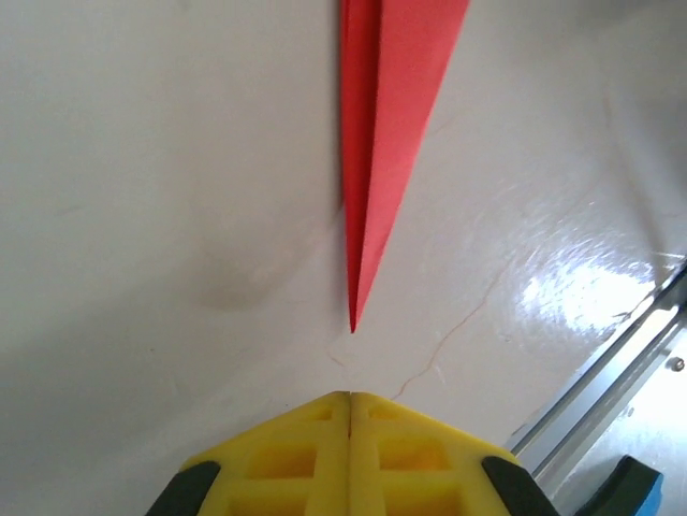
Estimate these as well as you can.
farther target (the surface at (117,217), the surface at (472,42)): surface at (472,42)
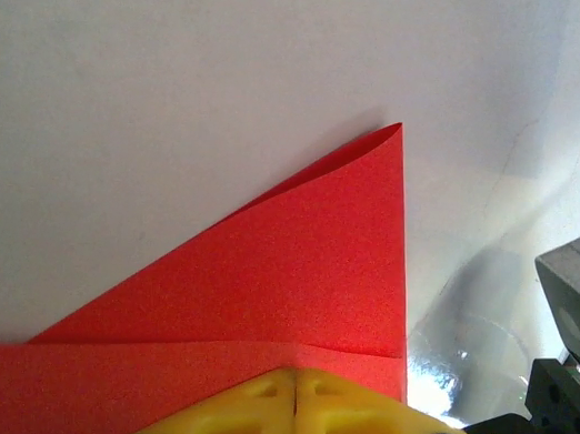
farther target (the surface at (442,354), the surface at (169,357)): surface at (442,354)
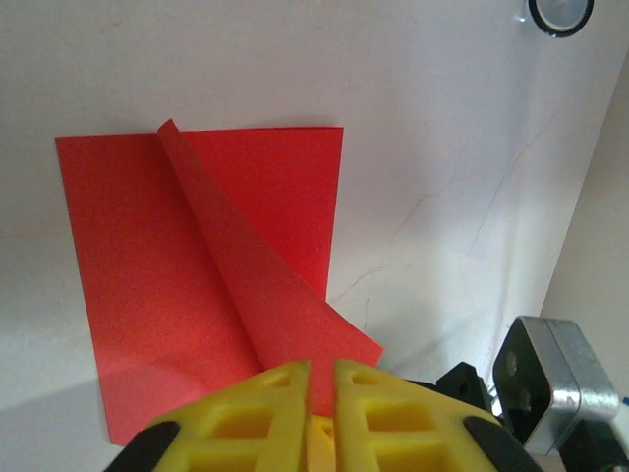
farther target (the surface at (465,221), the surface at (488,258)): surface at (488,258)
